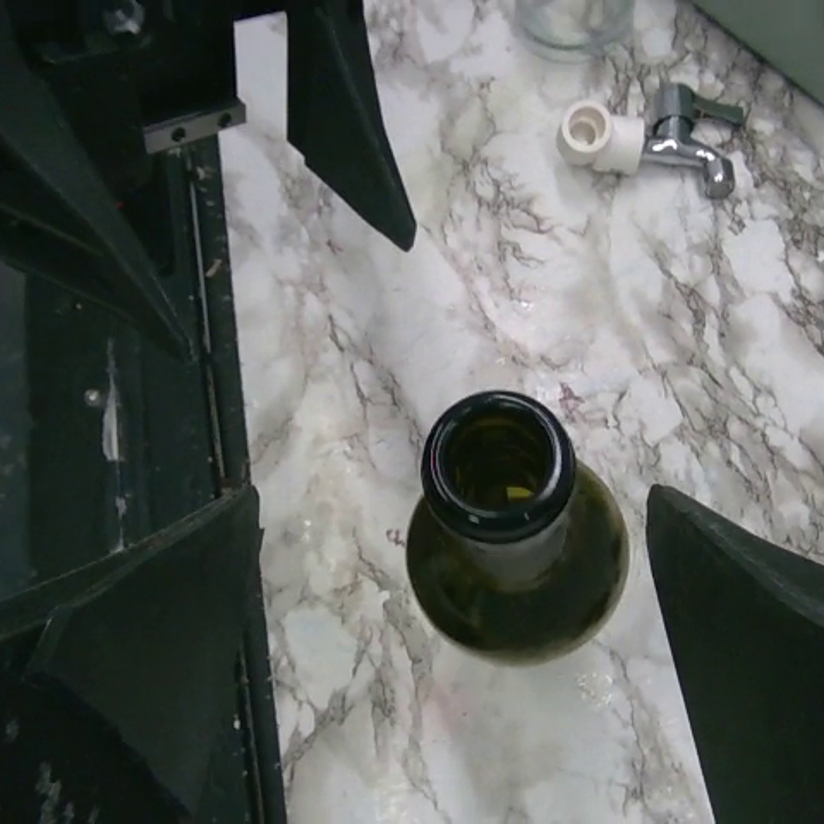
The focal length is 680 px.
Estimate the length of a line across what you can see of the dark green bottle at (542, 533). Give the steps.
True size ≈ 7.0 cm
Edges: (416, 510), (627, 549)
Apparent size = √((627 - 416)² + (549 - 510)²) = 215 px
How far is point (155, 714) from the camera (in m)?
0.100
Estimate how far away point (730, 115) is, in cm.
48.1
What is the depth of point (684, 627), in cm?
12.2
